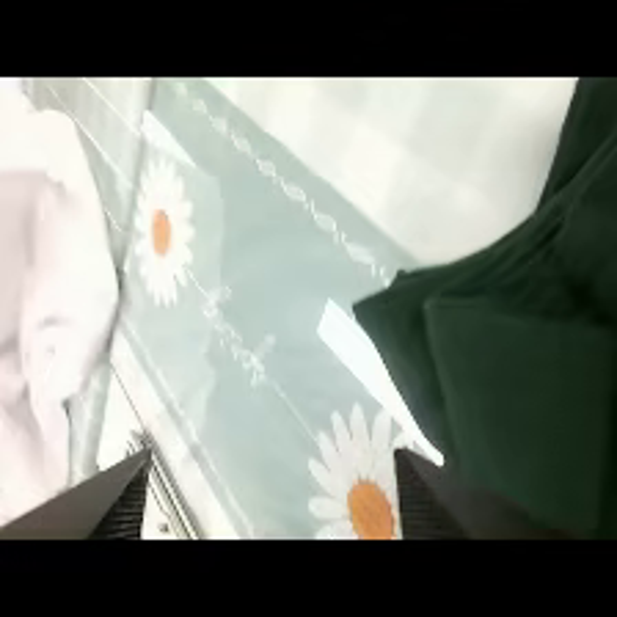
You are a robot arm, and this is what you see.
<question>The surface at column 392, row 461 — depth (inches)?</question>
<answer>It's roughly 13.4 inches from the lens.</answer>
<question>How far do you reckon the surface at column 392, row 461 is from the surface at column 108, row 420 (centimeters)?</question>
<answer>I get 48.6 centimeters.</answer>
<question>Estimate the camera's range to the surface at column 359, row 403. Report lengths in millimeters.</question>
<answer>I'd estimate 357 millimeters.</answer>
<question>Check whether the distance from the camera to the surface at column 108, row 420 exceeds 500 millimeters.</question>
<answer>Yes.</answer>
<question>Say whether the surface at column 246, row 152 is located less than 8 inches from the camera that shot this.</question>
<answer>No.</answer>
